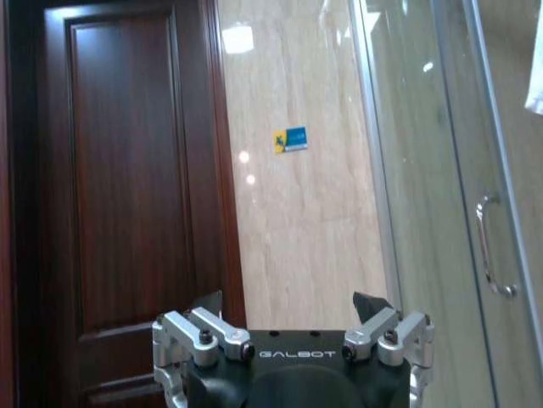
**For my depth test, please say which of the spot at pixel (333, 86) and the spot at pixel (487, 145) is the farther object.**
The spot at pixel (333, 86).

**What's the spatial distance between the spot at pixel (333, 86) and the spot at pixel (487, 145) in cm?**
~58.2 cm.

**In terms of distance from the camera, does the spot at pixel (423, 66) exceed the spot at pixel (231, 209)? Answer yes or no.**
No.

**The spot at pixel (269, 304) is less than 60 cm from camera, true? Answer yes or no.**
No.

